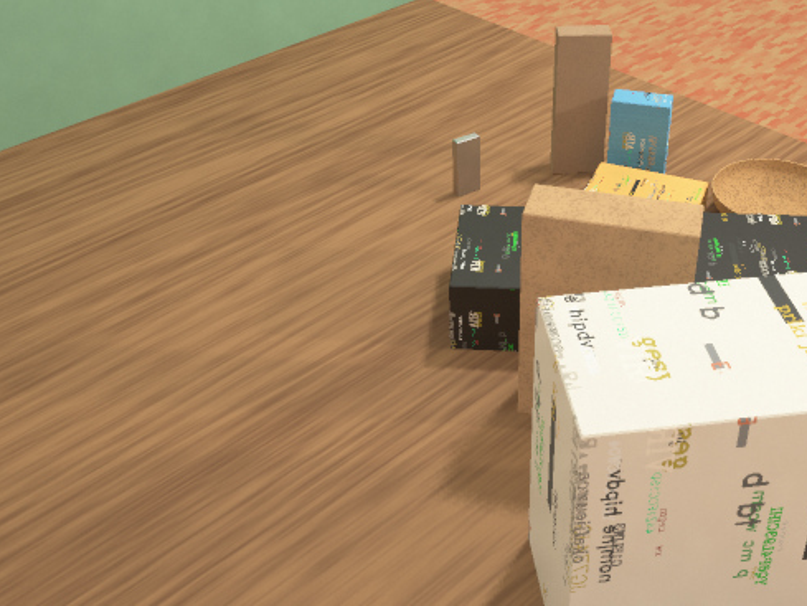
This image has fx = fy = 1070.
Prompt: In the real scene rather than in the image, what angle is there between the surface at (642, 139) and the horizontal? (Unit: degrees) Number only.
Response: 90

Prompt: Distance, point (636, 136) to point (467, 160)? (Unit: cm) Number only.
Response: 13.8

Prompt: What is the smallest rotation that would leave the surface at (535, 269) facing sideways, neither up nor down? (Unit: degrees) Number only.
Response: 0

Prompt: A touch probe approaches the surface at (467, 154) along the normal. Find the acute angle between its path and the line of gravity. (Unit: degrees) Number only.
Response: 90

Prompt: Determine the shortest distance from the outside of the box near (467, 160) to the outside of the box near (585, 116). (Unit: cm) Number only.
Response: 6.6

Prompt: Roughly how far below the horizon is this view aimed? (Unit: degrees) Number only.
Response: 38

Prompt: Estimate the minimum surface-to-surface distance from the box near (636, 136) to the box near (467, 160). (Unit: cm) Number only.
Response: 10.6

